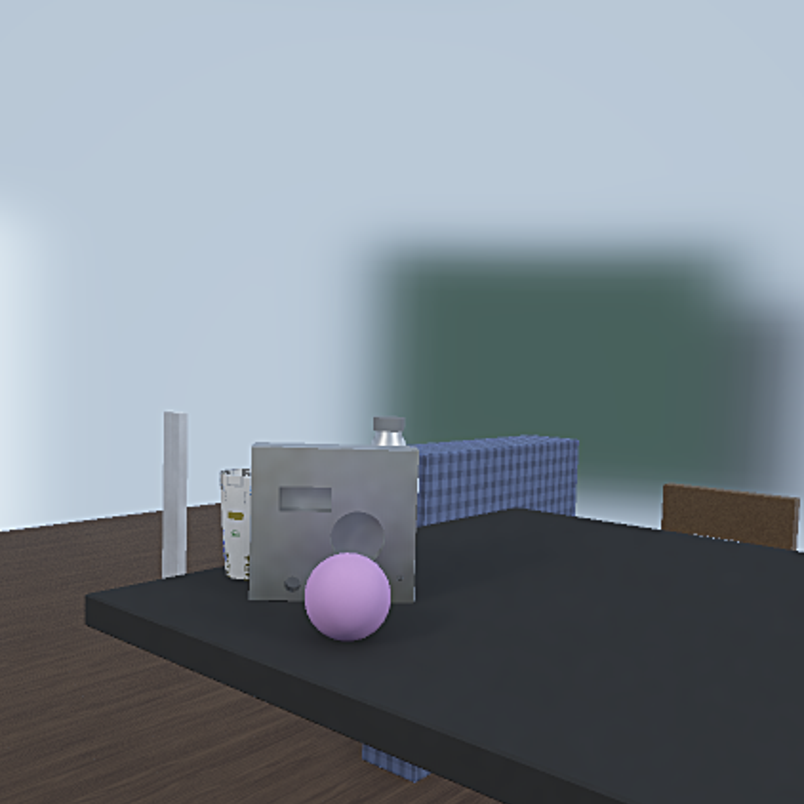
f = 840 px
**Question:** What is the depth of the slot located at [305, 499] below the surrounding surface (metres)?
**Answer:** 0.018 m

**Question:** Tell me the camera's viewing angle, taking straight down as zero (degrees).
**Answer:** 87°

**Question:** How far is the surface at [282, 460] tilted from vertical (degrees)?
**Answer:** 0°

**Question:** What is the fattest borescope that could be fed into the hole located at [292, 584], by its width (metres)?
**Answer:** 0.014 m

